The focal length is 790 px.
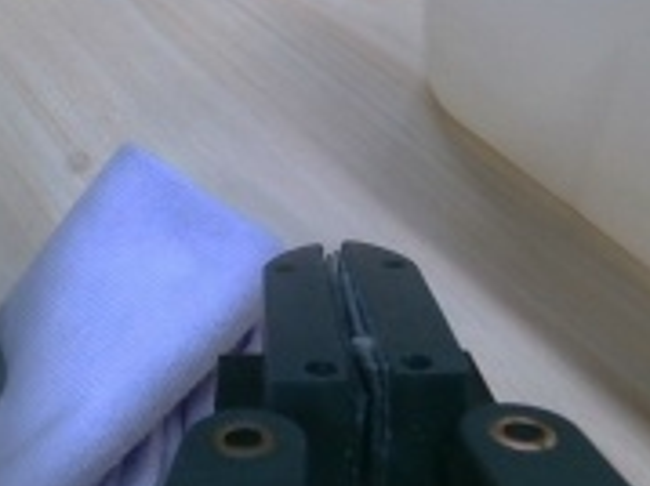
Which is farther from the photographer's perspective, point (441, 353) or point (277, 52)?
point (277, 52)

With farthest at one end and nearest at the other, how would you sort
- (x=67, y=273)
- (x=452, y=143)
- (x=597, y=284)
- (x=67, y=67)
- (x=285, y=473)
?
1. (x=67, y=67)
2. (x=452, y=143)
3. (x=597, y=284)
4. (x=67, y=273)
5. (x=285, y=473)

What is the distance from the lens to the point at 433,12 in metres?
0.161

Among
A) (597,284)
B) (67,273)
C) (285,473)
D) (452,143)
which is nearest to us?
(285,473)

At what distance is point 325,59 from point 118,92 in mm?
51

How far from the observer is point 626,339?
0.147 m

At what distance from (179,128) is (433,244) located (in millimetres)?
65

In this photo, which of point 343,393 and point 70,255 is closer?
point 343,393

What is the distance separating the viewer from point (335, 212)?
0.167m

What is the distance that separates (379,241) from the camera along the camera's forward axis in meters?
0.163

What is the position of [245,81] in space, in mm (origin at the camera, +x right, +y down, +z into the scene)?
(-19, -39, 190)

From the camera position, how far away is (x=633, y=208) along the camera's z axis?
0.475ft

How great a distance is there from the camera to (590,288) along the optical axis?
15.4 centimetres

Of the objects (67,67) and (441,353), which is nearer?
(441,353)

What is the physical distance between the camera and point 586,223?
16.2 centimetres

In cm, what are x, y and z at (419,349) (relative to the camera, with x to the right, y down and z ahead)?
(0.8, 1.0, 7.1)

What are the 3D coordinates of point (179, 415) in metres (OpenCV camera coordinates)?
(-0.023, 0.027, 0.121)

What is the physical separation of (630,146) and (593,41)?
0.020 meters

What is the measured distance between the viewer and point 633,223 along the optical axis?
14.8 centimetres

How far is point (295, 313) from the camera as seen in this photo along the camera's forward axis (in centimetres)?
8.0

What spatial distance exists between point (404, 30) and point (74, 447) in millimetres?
134

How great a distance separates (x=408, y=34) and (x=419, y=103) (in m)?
0.023

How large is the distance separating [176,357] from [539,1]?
8.1 centimetres
